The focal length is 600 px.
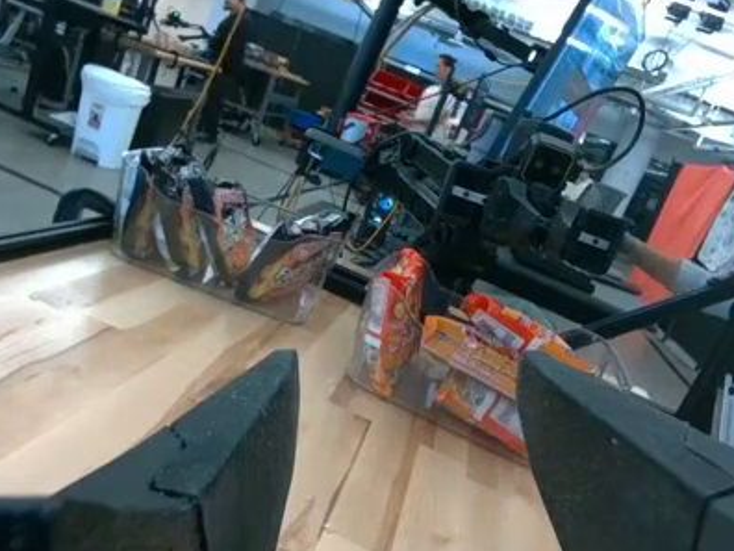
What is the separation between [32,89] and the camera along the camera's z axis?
4.029 metres

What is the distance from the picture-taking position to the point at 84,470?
1.111 feet

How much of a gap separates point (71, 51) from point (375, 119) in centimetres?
384.5

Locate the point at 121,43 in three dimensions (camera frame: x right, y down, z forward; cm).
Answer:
(-176.2, -166.1, 423.4)

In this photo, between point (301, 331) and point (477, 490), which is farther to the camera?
point (301, 331)

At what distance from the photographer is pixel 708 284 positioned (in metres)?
0.710

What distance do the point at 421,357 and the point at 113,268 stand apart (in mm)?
324

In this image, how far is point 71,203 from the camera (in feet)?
2.220

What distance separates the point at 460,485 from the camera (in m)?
0.475

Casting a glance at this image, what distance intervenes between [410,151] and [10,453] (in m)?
0.682

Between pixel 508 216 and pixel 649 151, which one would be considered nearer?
pixel 508 216

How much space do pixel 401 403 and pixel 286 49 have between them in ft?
15.024

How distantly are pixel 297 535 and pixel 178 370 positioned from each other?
0.178 metres

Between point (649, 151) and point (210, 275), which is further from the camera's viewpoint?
point (649, 151)

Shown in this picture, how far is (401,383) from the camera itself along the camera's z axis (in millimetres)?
569

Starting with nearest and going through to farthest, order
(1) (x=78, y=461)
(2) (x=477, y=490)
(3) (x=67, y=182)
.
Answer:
(1) (x=78, y=461) → (2) (x=477, y=490) → (3) (x=67, y=182)

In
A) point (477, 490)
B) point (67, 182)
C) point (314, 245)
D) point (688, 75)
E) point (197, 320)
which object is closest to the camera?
point (477, 490)

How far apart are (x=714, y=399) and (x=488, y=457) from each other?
1.184 ft

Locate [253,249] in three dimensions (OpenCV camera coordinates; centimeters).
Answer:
(-12.1, -2.7, 63.3)

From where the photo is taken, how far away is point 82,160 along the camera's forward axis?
3.904 meters

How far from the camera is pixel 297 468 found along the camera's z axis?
41.7 cm

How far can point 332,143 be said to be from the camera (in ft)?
4.015

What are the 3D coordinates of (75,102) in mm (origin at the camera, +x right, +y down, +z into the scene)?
(-2102, -1240, 4247)
